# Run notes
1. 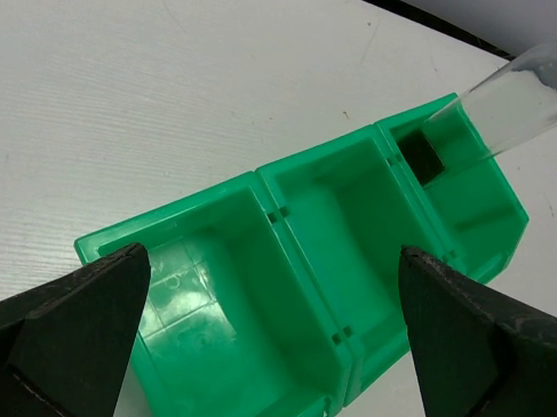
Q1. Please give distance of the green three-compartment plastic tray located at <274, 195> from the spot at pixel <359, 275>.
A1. 14.5 centimetres

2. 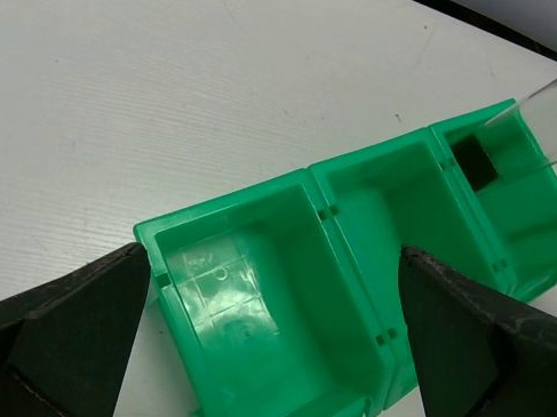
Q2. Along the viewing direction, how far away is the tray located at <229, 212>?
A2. 28.7 centimetres

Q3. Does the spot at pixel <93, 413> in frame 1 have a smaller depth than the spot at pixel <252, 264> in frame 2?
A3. Yes

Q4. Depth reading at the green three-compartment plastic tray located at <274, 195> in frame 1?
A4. 30.1 centimetres

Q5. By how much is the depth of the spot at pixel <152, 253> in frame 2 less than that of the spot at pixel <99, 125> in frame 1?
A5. 9.7 centimetres

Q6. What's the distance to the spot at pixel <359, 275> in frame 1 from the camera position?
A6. 40.3 centimetres

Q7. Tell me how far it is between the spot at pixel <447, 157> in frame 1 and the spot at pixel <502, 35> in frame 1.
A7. 37.6 centimetres

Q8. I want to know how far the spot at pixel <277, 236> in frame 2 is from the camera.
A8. 34.8 centimetres

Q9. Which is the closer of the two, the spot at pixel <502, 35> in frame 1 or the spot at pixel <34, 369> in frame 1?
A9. The spot at pixel <34, 369> in frame 1

